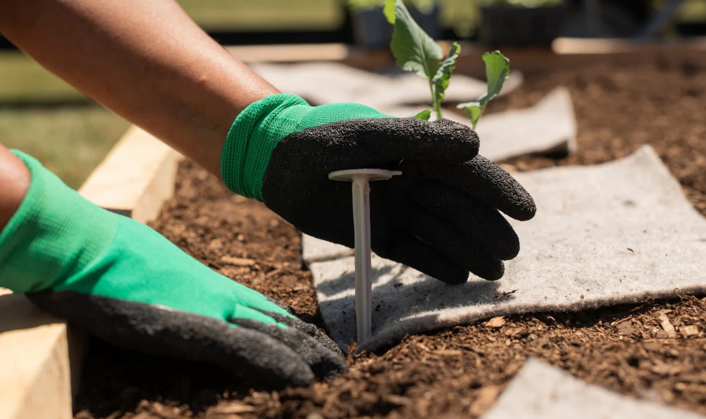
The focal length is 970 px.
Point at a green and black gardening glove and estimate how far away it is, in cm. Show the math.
Location: (401, 206)
Endpoints: (229, 134), (528, 219)
Span in pixels = √((528 − 229)² + (219 − 134)²) = 311 px
Real span ≈ 21.0 cm
Distance from the camera = focal length × real span ÷ span in pixels = 970 × 21.0 ÷ 311 = 65.5 cm
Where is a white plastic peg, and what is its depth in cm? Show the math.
Location: (362, 241)
Endpoints: (362, 169), (363, 341)
Span in pixels = √((363 − 362)² + (341 − 169)²) = 172 px
Real span ≈ 11.3 cm
Distance from the camera = focal length × real span ÷ span in pixels = 970 × 11.3 ÷ 172 = 63.7 cm
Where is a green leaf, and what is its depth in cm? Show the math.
Location: (493, 85)
Endpoints: (471, 125), (503, 55)
Span in pixels = √((503 − 471)² + (125 − 55)²) = 77 px
Real span ≈ 5.5 cm
Distance from the camera = focal length × real span ÷ span in pixels = 970 × 5.5 ÷ 77 = 69.3 cm
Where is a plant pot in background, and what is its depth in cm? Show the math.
Location: (522, 25)
Endpoints: (480, 28), (563, 21)
Span in pixels = √((563 − 480)² + (28 − 21)²) = 83 px
Real span ≈ 13.0 cm
Distance from the camera = focal length × real span ÷ span in pixels = 970 × 13.0 ÷ 83 = 151.9 cm
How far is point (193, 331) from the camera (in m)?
0.580
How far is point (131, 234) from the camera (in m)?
0.601
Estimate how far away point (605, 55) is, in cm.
149.5
